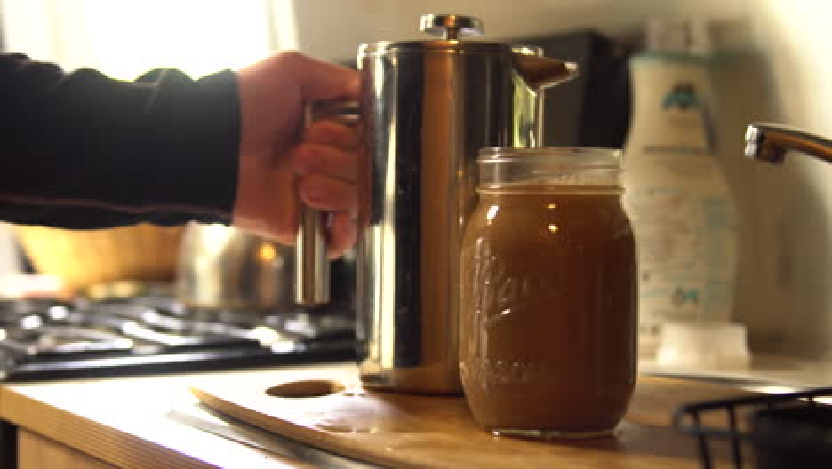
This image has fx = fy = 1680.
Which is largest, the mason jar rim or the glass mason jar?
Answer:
the glass mason jar
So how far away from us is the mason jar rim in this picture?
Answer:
about 95.2 centimeters
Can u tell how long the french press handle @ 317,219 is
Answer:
about 13.9 centimeters
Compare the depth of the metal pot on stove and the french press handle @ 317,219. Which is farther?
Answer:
the metal pot on stove
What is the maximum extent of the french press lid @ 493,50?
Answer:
about 13.7 centimeters
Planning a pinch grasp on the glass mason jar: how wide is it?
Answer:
about 9.7 centimeters
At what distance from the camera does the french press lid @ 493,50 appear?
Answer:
about 107.1 centimeters
